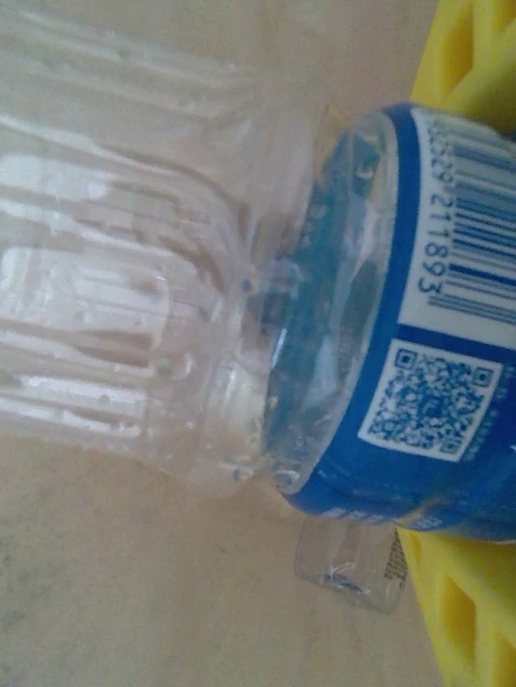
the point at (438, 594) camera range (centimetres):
7.0
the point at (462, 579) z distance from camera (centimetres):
6.3
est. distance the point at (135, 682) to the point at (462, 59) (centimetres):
21.2
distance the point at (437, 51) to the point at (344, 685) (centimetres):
22.1
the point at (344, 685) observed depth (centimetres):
17.5
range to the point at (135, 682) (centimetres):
15.6
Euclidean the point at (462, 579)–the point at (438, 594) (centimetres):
1.0
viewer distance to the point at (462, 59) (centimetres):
7.1
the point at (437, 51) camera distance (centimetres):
7.1
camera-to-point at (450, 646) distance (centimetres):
6.7
